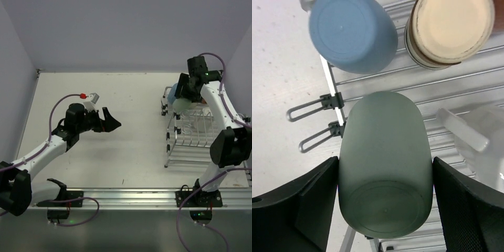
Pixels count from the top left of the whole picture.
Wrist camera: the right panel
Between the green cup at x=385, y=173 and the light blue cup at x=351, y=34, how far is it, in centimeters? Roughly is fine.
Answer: 11 cm
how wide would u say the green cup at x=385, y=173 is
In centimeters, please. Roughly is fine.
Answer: 6 cm
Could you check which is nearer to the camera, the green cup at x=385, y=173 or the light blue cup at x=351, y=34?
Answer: The green cup
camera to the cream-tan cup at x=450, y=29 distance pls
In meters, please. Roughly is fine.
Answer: 0.17 m
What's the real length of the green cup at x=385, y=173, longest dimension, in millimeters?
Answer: 103 mm
